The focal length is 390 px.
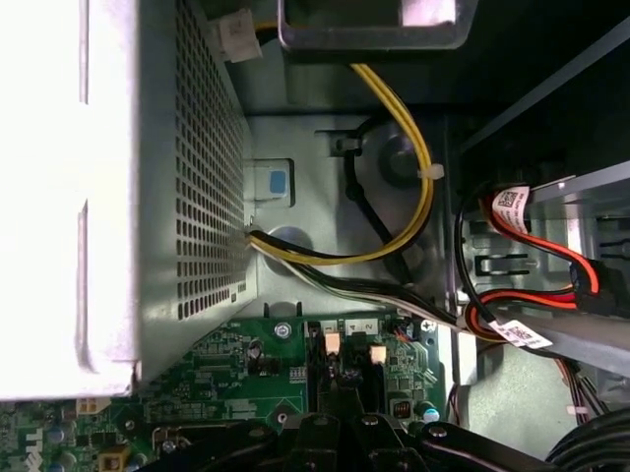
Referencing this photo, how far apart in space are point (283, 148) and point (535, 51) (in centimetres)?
12.3

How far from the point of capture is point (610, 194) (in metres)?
0.131

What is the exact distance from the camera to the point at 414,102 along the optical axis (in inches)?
7.86

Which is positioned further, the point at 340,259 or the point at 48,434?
the point at 48,434

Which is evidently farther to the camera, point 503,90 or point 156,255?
point 503,90

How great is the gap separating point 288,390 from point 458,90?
0.167 metres

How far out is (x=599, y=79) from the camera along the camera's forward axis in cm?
11.0

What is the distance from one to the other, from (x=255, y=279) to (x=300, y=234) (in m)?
0.034

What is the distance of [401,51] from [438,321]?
0.151m

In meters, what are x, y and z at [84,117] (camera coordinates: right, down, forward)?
(-0.034, -0.018, 0.057)

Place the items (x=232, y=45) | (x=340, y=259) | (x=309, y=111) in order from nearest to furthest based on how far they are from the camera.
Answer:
(x=232, y=45) → (x=340, y=259) → (x=309, y=111)

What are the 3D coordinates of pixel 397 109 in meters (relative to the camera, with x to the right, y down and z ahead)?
(0.028, -0.045, 0.131)

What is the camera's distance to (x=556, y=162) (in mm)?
131

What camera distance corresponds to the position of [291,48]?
2.41 inches

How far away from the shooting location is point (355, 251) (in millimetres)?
210

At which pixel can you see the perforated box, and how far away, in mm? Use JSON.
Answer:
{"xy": [188, 188], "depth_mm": 86}

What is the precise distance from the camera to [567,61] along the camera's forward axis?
15.2cm

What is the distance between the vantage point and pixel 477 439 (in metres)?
0.097
